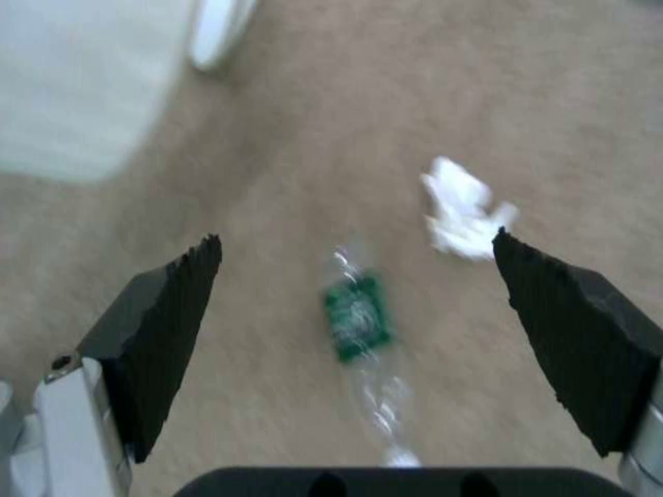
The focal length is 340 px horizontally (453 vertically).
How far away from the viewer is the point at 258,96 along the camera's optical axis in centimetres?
41.5

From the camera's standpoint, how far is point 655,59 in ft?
1.243

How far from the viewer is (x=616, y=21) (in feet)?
1.282

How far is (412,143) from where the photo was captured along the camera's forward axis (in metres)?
0.387

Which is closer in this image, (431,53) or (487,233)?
(487,233)

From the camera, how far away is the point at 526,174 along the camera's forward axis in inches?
14.55

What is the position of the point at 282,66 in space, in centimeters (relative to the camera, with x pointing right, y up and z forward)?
(-6.2, 17.1, 41.9)

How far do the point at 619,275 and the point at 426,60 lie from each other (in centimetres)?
27.2

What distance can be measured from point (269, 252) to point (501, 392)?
26.7 centimetres

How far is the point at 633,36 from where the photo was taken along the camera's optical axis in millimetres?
386

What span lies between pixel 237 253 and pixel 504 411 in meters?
0.308

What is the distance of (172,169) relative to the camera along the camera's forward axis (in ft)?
1.343

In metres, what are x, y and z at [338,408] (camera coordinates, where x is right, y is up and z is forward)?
(0.006, -0.125, 0.345)

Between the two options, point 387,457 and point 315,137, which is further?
point 315,137

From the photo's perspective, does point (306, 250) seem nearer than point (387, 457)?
No

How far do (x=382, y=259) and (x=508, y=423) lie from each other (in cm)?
17.5

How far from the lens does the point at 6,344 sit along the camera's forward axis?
39.0 cm

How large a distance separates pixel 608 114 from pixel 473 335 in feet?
0.804

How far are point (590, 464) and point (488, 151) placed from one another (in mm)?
254

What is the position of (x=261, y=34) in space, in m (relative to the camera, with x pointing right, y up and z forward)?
(-0.091, 0.206, 0.430)

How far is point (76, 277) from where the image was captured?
39.7cm
